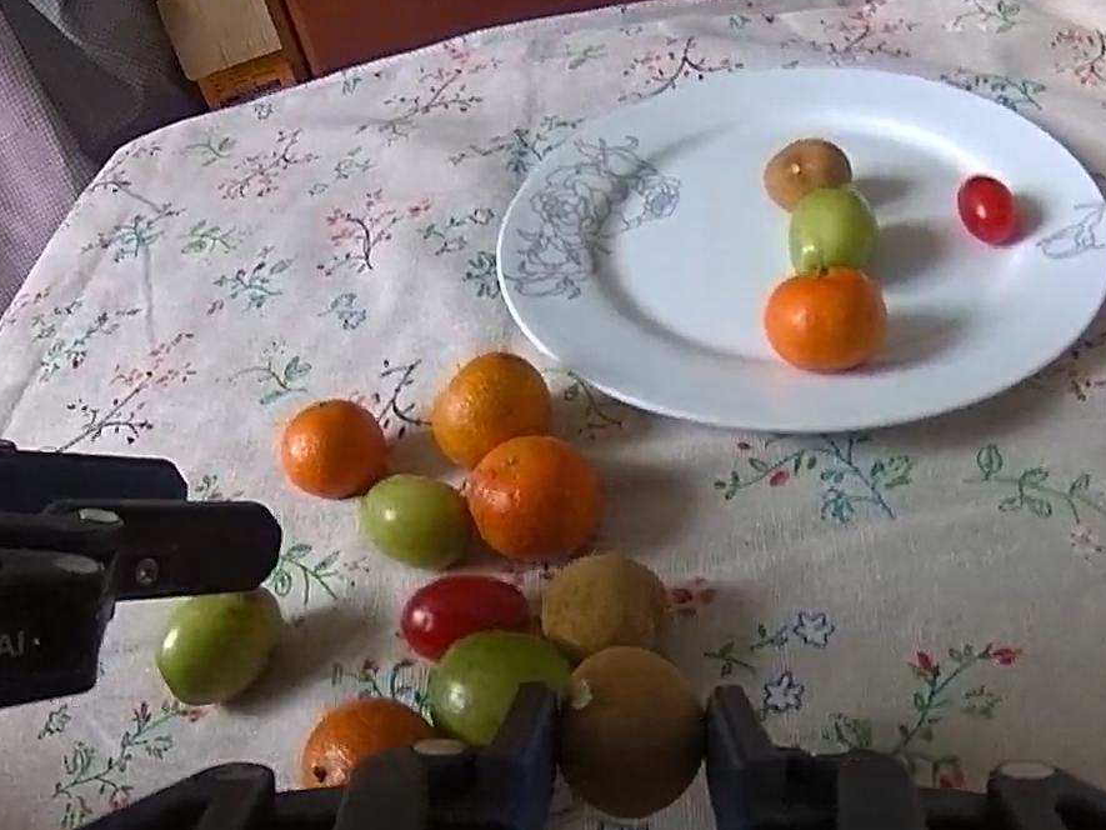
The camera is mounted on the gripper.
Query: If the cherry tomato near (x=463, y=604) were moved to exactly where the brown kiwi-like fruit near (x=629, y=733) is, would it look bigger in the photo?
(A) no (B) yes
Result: (B) yes
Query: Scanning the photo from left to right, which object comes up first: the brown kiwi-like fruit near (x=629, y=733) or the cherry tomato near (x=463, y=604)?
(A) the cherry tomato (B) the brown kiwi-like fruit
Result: (A) the cherry tomato
